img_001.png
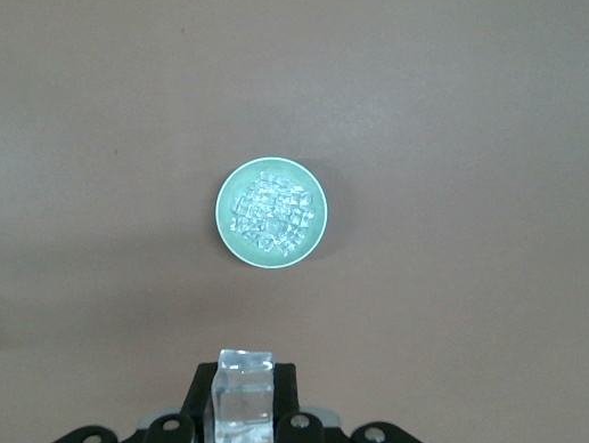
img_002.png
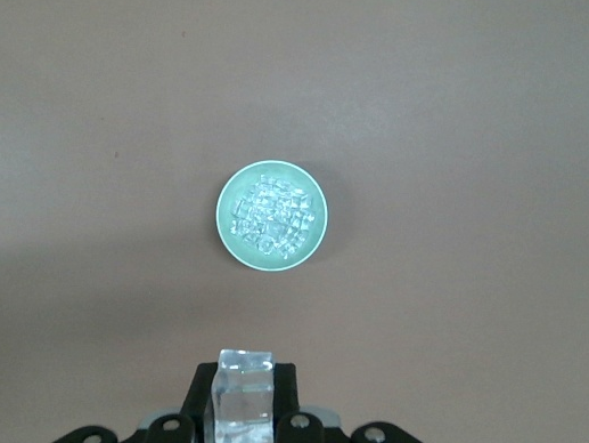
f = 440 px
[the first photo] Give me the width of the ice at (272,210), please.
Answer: 9.5 centimetres
